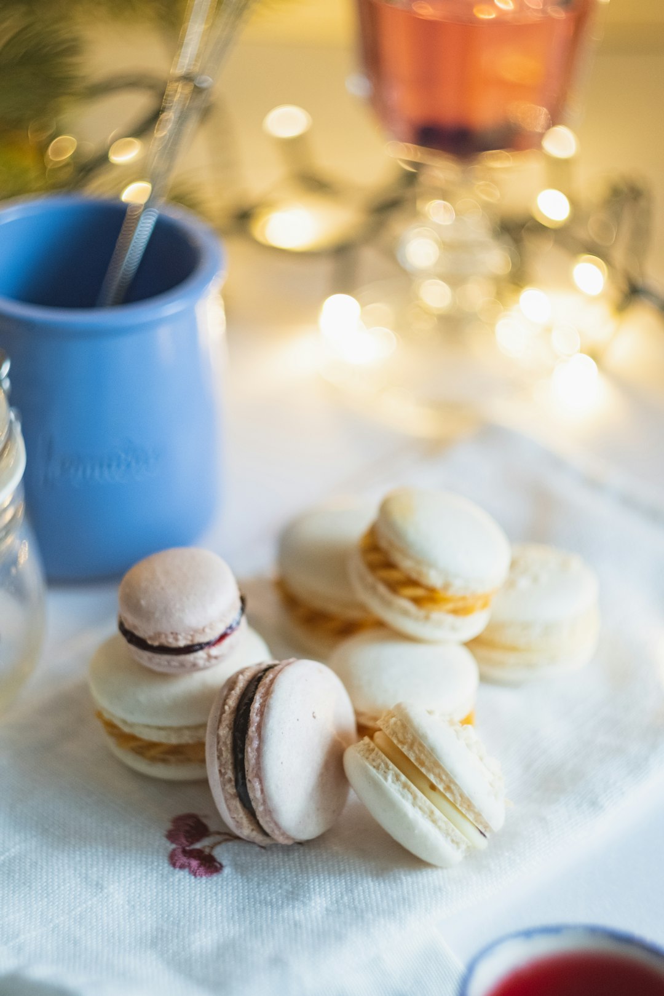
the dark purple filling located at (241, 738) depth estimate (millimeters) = 373
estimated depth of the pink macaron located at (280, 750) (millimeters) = 368
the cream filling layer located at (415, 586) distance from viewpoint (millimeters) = 418
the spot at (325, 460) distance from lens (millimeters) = 543
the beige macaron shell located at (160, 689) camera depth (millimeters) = 395
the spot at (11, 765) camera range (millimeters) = 406
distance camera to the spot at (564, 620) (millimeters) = 434
